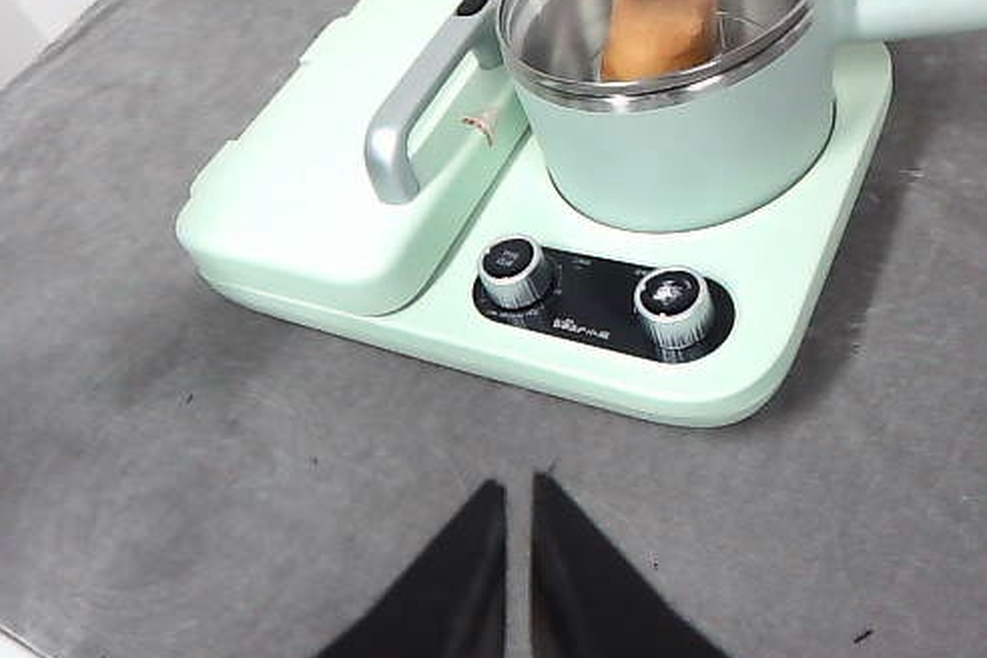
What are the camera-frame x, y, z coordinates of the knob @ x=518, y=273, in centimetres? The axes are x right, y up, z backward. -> 0.2, 0.9, -43.6
